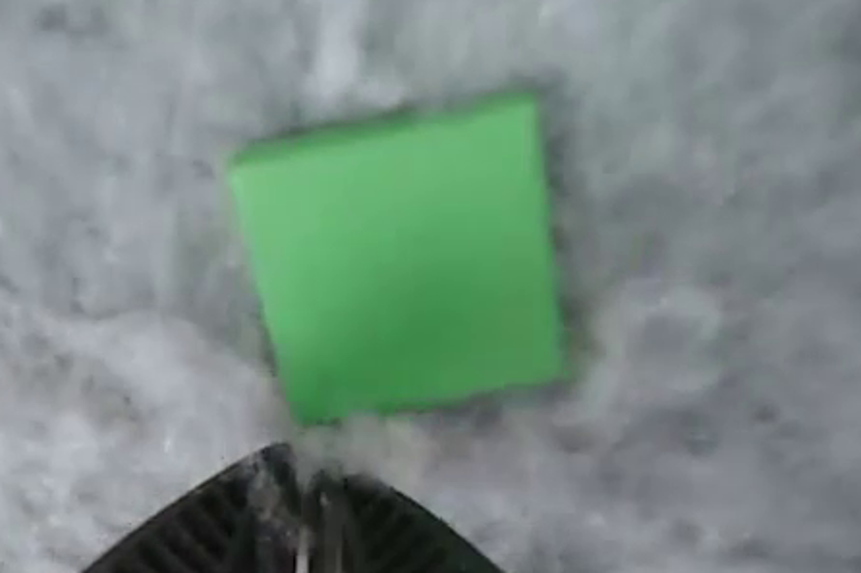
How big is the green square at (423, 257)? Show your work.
Physical size ~ 3.6 cm
Opposite edges: (259, 289), (549, 234)
Apparent size = sqrt((549 - 259)**2 + (289 - 234)**2) = 295 px
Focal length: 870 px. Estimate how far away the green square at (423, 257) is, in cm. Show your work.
Depth = focal length * physical size / apparent size = 870 * 3.6 / 295 = 10.6 cm
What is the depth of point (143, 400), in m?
0.123
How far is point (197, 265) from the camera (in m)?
0.112
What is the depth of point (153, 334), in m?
0.117
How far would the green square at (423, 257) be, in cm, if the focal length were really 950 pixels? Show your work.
Depth = focal length * physical size / apparent size = 950 * 3.6 / 295 = 11.6 cm
